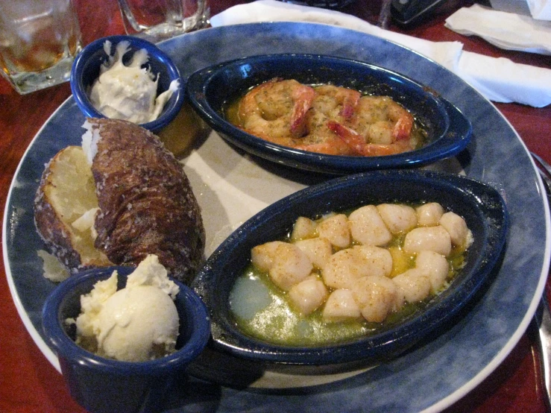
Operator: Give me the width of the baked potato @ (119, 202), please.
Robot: The baked potato @ (119, 202): about 8.2 cm.
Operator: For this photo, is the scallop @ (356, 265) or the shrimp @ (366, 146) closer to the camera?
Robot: It looks like the scallop is nearer.
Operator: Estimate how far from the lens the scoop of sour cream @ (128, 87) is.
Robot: 45.9 cm.
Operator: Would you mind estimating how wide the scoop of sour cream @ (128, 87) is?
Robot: roughly 4.9 cm
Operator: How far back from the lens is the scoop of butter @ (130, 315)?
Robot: 31.6 cm, roughly.
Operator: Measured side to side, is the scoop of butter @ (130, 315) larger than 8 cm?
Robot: No.
